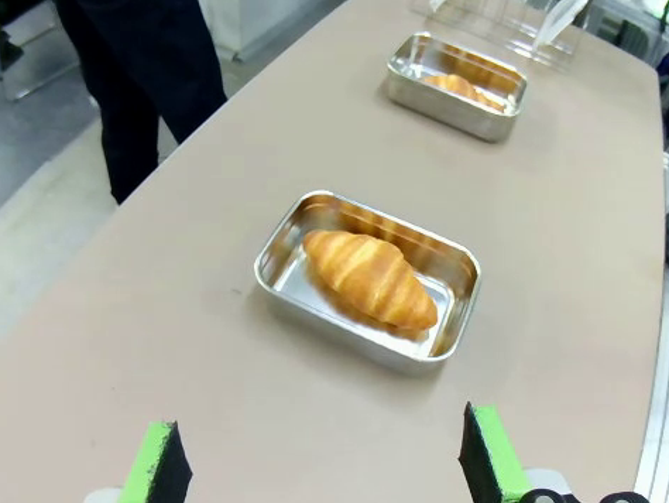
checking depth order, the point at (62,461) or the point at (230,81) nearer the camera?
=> point at (62,461)
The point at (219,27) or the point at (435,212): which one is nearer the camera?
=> point at (435,212)
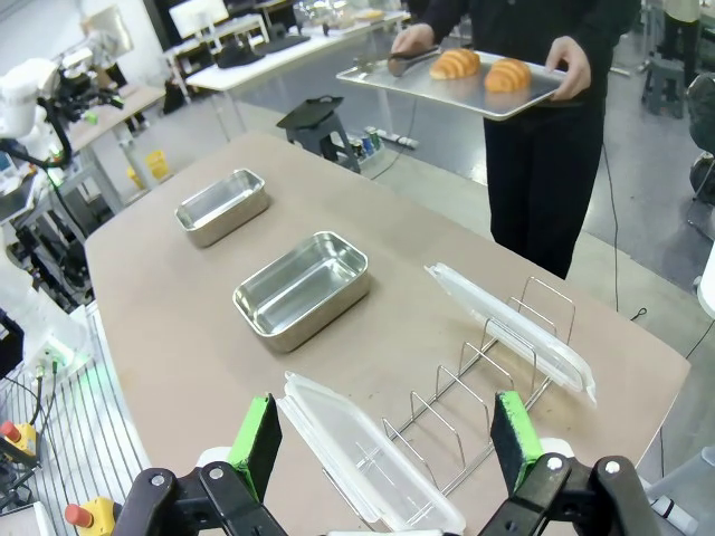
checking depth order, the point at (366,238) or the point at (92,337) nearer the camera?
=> point at (366,238)
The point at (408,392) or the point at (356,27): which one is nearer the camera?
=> point at (408,392)
